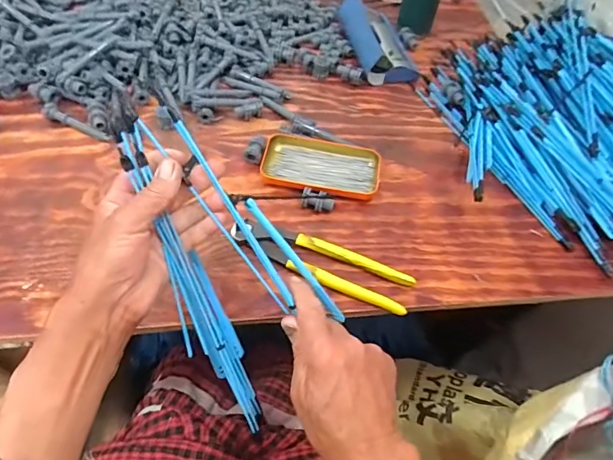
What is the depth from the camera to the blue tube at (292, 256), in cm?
39.8
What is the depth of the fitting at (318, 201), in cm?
51.6
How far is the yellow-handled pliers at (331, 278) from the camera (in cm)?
47.5
